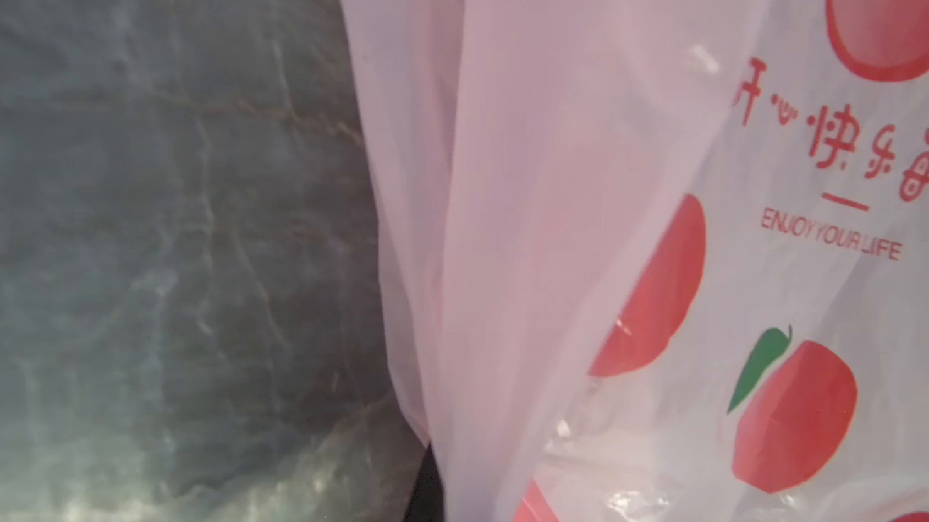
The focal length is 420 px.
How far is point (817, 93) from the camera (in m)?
0.105
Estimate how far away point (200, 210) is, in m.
0.083
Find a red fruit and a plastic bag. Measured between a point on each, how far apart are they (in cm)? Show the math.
Red fruit: pixel (662, 303), depth ≈ 10.8 cm
Plastic bag: pixel (796, 440), depth ≈ 12.7 cm
Offset in the image plane ≈ 6.5 cm
Depth offset = 12.7 - 10.8 = 1.9 cm
Total distance = sqrt(offset in the image plane^2 + depth offset^2) = sqrt(6.5^2 + 1.9^2) = 6.8 cm
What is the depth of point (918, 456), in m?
0.136
